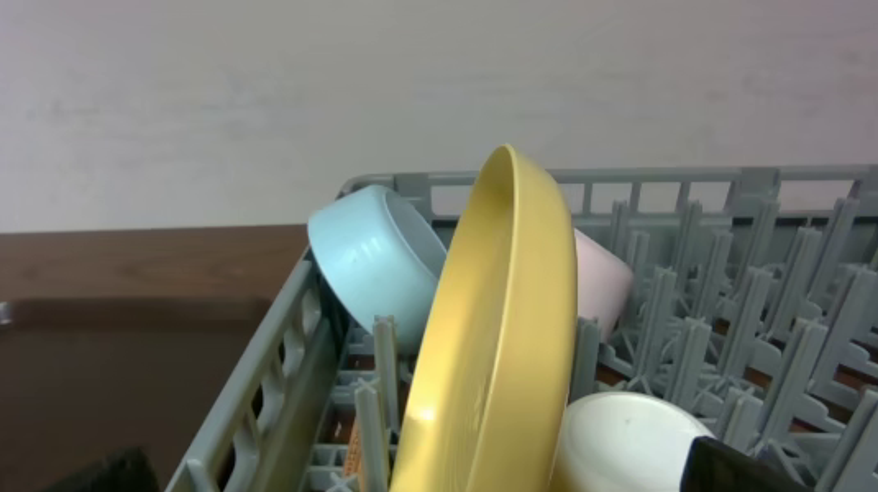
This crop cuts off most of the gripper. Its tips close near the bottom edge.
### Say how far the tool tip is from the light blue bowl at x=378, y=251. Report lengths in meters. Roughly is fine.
about 0.23 meters

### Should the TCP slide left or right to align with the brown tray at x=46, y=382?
left

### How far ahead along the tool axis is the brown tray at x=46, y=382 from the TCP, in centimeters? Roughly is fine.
about 25 centimeters

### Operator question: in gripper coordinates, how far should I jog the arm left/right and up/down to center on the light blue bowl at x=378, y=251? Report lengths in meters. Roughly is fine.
left 0.02 meters, then down 0.04 meters

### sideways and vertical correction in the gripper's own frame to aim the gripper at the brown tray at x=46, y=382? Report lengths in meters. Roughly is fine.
left 0.27 meters, then down 0.15 meters

